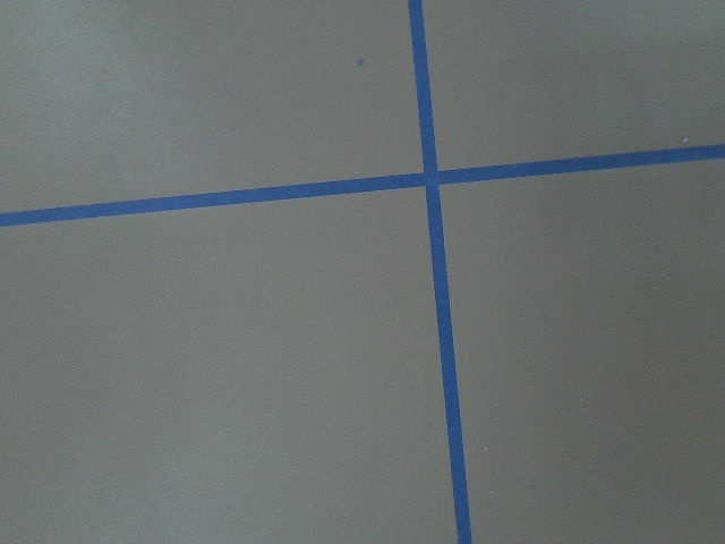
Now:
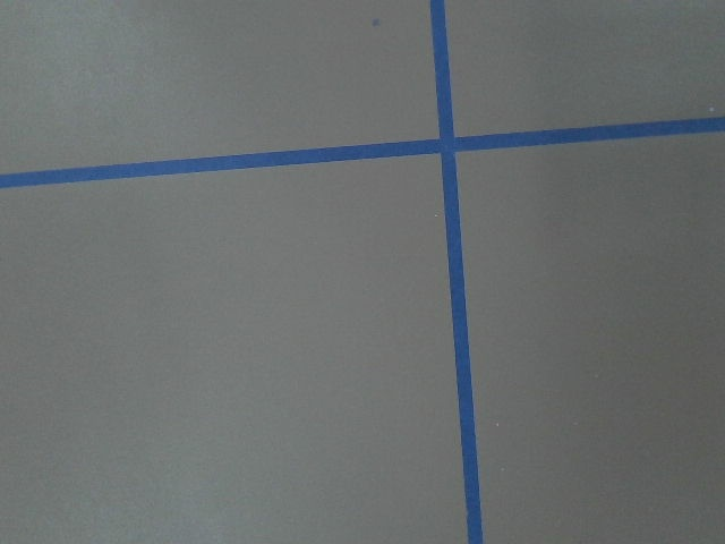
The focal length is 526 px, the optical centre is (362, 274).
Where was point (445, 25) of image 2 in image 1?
[427, 64]
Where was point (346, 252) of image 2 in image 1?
[335, 283]
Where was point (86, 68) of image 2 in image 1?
[84, 110]
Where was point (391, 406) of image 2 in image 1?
[382, 432]
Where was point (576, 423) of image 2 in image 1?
[562, 446]
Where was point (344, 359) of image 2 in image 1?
[336, 388]
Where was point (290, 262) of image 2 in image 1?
[282, 293]
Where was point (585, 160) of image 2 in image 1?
[564, 190]
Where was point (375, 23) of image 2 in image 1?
[360, 63]
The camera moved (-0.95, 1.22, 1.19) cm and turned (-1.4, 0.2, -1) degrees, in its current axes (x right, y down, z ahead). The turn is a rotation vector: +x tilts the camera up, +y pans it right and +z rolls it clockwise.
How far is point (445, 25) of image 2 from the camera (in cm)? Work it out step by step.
In image 1: (427, 64)
Lens distortion: small
With the camera's turn undone = (427, 64) rotated by (1.4, -0.2, 1) degrees = (430, 50)
Shift in y = 50 - 25 = 25 px
Pixels from centre = 50 - 274 = -224 px
Depth = (focal length * move down - pixels from centre * move ahead) / shift = (526 * 1.22 - (-224) * 1.19) / 25 = (641.72 - (-266.56)) / 25 = 908.28 / 25 = 36.3 cm
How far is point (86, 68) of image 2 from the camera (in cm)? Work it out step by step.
In image 1: (84, 110)
Lens distortion: small
With the camera's turn undone = (84, 110) rotated by (1.4, -0.2, 1) degrees = (82, 91)
Shift in y = 91 - 68 = 23 px
Pixels from centre = 91 - 274 = -183 px
Depth = (focal length * move down - pixels from centre * move ahead) / shift = (526 * 1.22 - (-183) * 1.19) / 23 = (641.72 - (-217.77)) / 23 = 859.49 / 23 = 37.4 cm
